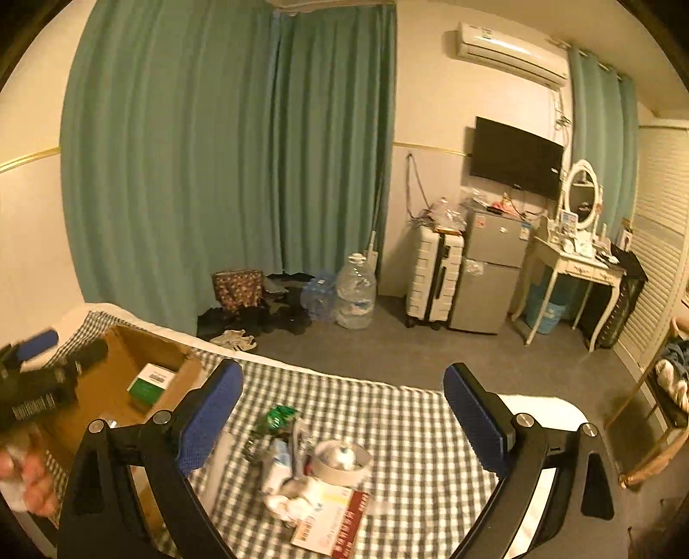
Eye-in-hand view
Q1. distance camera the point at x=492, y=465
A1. 0.2 feet

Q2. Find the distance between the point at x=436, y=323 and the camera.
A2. 5.5 feet

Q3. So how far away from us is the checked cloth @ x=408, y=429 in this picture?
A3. 1.3 feet

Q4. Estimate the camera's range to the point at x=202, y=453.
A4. 0.2 feet

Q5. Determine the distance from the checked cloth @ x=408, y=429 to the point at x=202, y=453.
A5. 1.3 feet

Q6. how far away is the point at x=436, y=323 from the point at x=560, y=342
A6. 3.6 feet

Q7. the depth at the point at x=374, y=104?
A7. 5.1 feet

